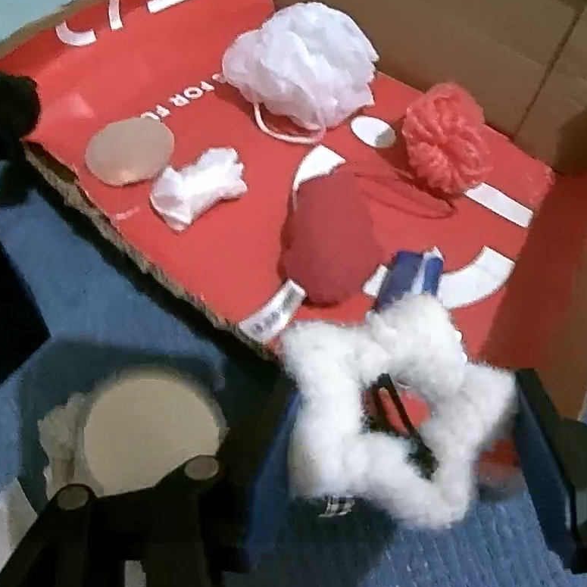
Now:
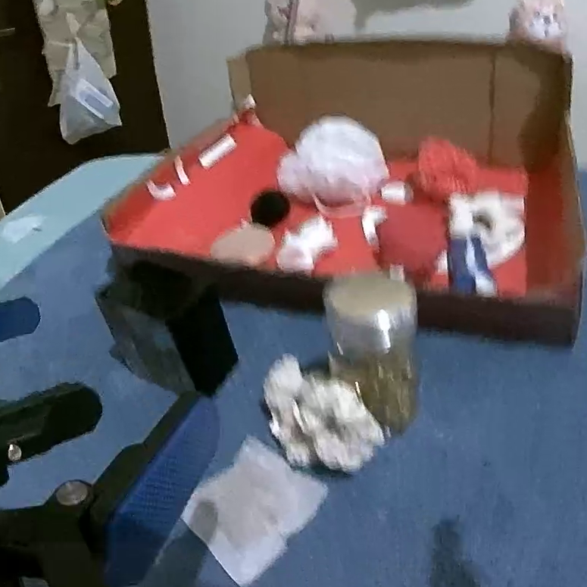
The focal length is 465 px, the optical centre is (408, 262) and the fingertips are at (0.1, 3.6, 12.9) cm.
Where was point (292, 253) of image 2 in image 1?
[167, 197]
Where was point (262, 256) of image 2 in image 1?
[140, 177]
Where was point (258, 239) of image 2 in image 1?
[152, 146]
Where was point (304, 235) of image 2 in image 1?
[199, 168]
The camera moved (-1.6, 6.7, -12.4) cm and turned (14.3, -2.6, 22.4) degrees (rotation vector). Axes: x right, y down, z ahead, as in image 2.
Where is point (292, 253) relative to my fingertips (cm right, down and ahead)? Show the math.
In image 1: (167, 197)
Lens distortion: noticeable, but triangulation still works here
With the camera's turn undone = (167, 197) rotated by (-14.3, 2.6, -22.4) degrees = (204, 404)
Parallax in y = 404 - 253 = 151 px
Pixels from centre = 404 - 262 = 142 px
Depth = (focal length * move down - pixels from centre * move ahead) / parallax = (465 * 6.7 - 142 * (-12.4)) / 151 = (3115.5 - (-1760.8)) / 151 = 4876.3 / 151 = 32.3 cm
Right of the camera ~ -8.2 cm
Down from the camera ~ -0.7 cm
Offset = (right, down, depth) - fingertips = (-8.2, -0.7, 32.3) - (0.1, 3.6, 12.9) = (-8.3, -4.3, 19.4) cm
Between the fingers? no
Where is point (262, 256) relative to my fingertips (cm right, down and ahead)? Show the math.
In image 1: (140, 177)
Lens distortion: noticeable, but triangulation still works here
With the camera's turn undone = (140, 177) rotated by (-14.3, 2.6, -22.4) degrees = (174, 395)
Parallax in y = 395 - 256 = 139 px
Pixels from centre = 395 - 262 = 133 px
Depth = (focal length * move down - pixels from centre * move ahead) / parallax = (465 * 6.7 - 133 * (-12.4)) / 139 = (3115.5 - (-1649.2)) / 139 = 4764.7 / 139 = 34.3 cm
Right of the camera ~ -11.1 cm
Down from the camera ~ -0.5 cm
Offset = (right, down, depth) - fingertips = (-11.1, -0.5, 34.3) - (0.1, 3.6, 12.9) = (-11.2, -4.1, 21.4) cm
Between the fingers? no
